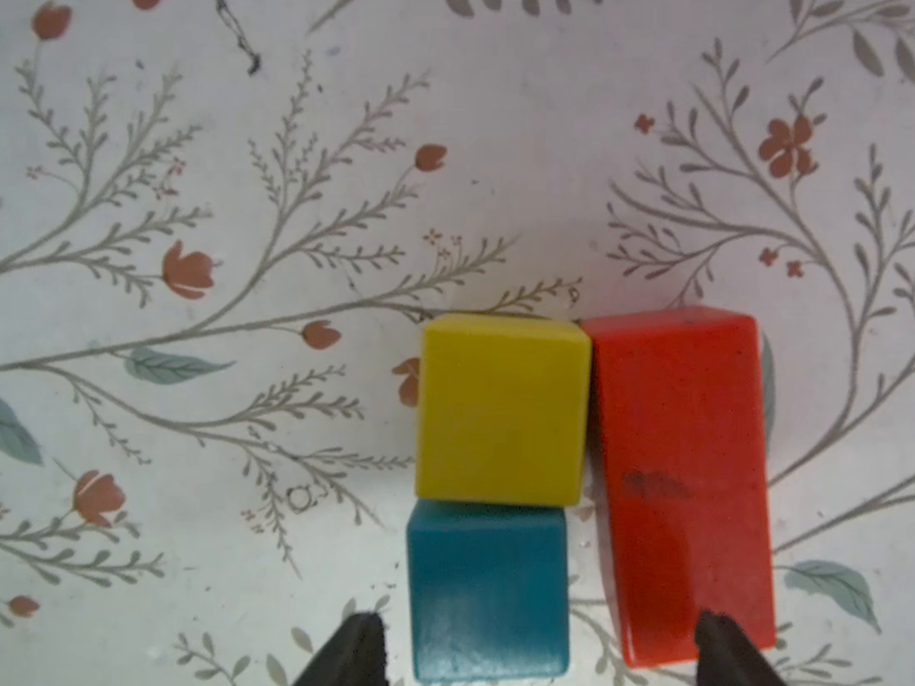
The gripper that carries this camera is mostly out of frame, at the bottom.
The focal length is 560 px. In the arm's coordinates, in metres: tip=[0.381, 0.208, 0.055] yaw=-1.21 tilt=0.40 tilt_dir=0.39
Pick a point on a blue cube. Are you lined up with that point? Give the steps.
Blue cube: at (488, 556)
Spot straight below the gripper: (534, 621)
Error right in the image ≈ -0.008 m
Error up in the image ≈ 0.012 m
Image right, in the arm's axes = (cos(yaw), sin(yaw)) = (cos(-1.21), sin(-1.21)) = (0.353, -0.936)
Image up, in the arm's axes = (-sin(yaw), cos(yaw)) = (0.936, 0.353)
Move = error right * image right + error up * image up = -0.008 * (0.353, -0.936) + 0.012 * (0.936, 0.353) = (0.008, 0.012) m
Target = tip + move = (0.381, 0.208) + (0.008, 0.012) = (0.389, 0.220) m
Length of the move = sqrt(0.008^2 + 0.012^2) = 0.014 m
Lined up (within 0.02 m)? 0.014 < 0.02, so yes
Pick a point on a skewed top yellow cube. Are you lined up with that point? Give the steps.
Skewed top yellow cube: at (504, 372)
Spot straight below the gripper: (534, 621)
Error right in the image ≈ -0.005 m
Error up in the image ≈ 0.043 m
Image right, in the arm's axes = (cos(yaw), sin(yaw)) = (cos(-1.21), sin(-1.21)) = (0.353, -0.936)
Image up, in the arm's axes = (-sin(yaw), cos(yaw)) = (0.936, 0.353)
Move = error right * image right + error up * image up = -0.005 * (0.353, -0.936) + 0.043 * (0.936, 0.353) = (0.038, 0.020) m
Target = tip + move = (0.381, 0.208) + (0.038, 0.020) = (0.419, 0.228) m
Length of the move = sqrt(0.038^2 + 0.020^2) = 0.043 m
Lined up (within 0.02 m)? 0.043 >= 0.02, so no
